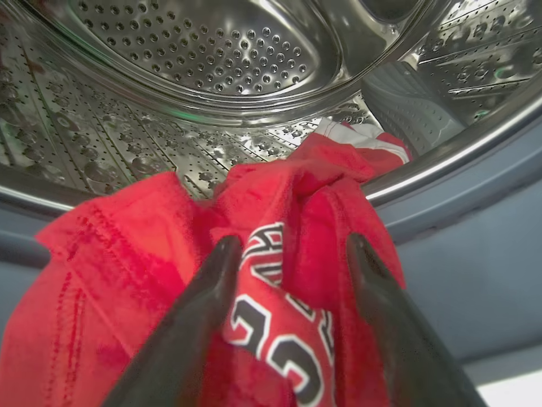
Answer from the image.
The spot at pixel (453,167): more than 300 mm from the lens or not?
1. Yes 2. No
2.
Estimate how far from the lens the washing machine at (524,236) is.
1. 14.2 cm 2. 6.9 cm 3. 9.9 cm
3.
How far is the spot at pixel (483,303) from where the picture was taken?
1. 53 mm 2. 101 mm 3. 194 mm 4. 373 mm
2.
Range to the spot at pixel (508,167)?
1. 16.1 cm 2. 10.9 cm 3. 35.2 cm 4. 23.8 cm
2.
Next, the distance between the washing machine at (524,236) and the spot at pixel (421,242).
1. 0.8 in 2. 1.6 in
2.
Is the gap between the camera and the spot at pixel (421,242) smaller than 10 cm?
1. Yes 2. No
2.
